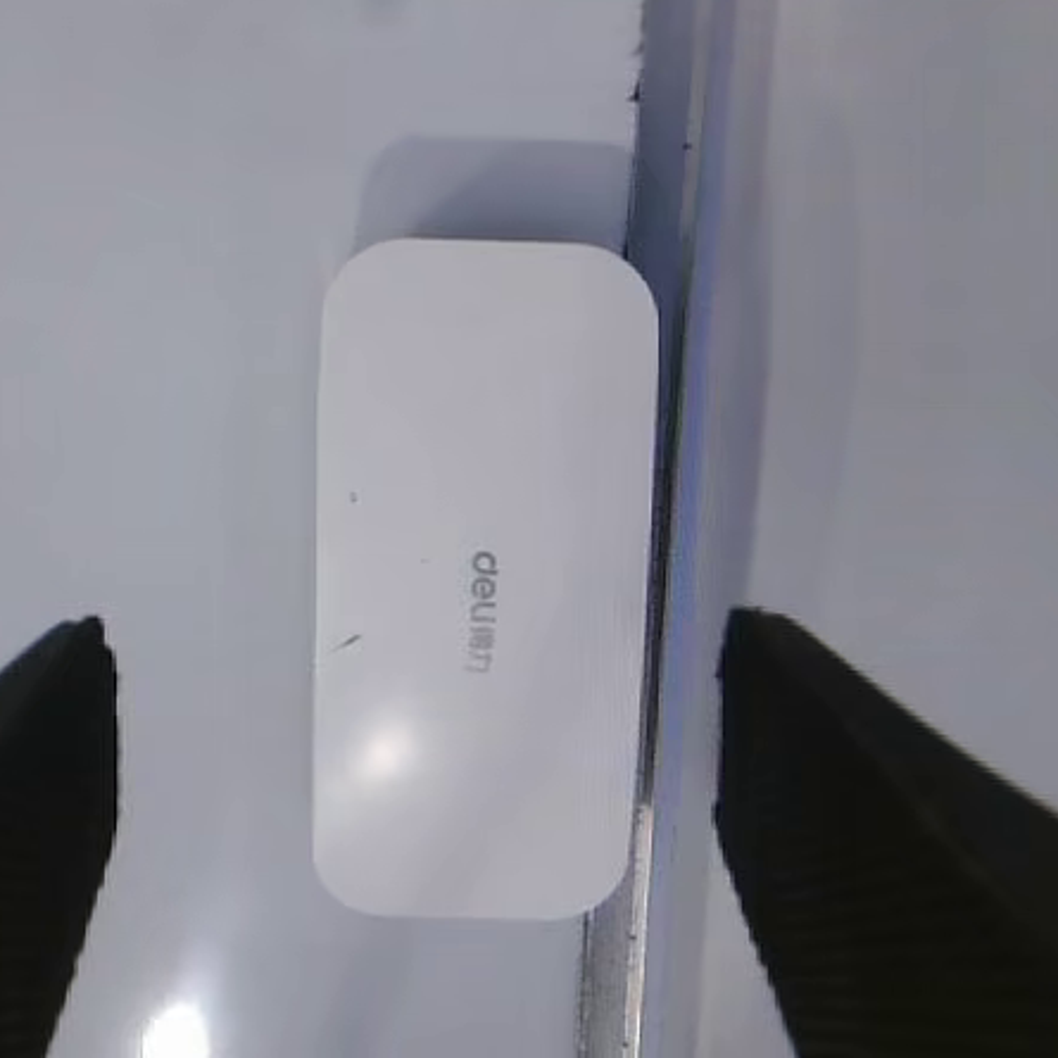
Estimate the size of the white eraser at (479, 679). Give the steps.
Physical span ≈ 13.0 cm
Endpoints: (472, 916), (492, 243)
Span in pixels = sqrt((492 - 472)^2 + (916 - 243)^2) = 673 px
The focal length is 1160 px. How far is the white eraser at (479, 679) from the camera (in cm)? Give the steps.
Depth = focal length * physical span / span in pixels = 1160 * 13.0 / 673 = 22.4 cm
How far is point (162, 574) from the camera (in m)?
0.25
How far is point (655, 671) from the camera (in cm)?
25.1
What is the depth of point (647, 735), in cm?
25.3
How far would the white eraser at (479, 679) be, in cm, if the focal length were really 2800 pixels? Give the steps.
Depth = focal length * physical span / span in pixels = 2800 * 13.0 / 673 = 54.1 cm
